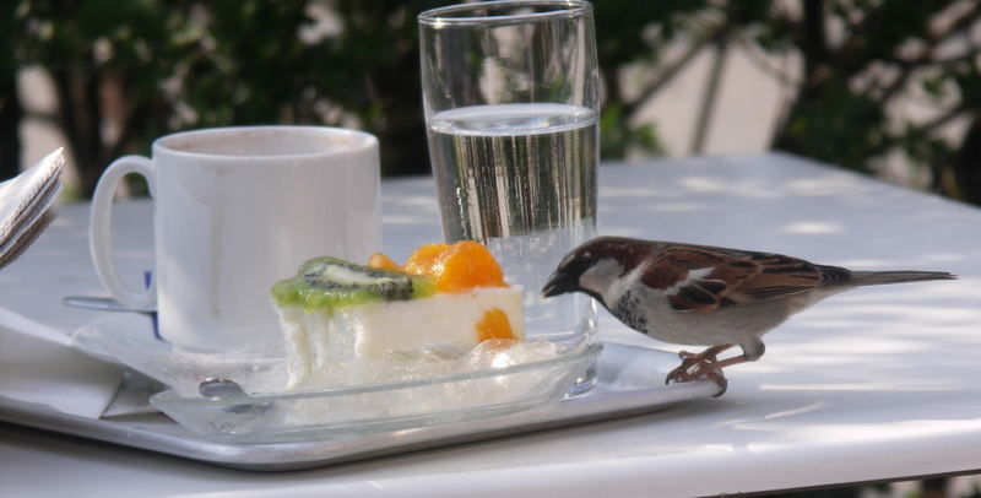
What would the kiwi slice at x=347, y=286 measure tip to tip (cm)? No need to be exact.

6 centimetres

How wide do my fingers need to spread to hold the white coffee cup (cm)? No need to be exact.

11 centimetres

From this photo, how wide is the orange segment at x=467, y=269 (cm)? No need to be exact.

2 centimetres

Which would need a longer box to fit in, the glass dish or the dessert slice at x=393, y=308?

the glass dish

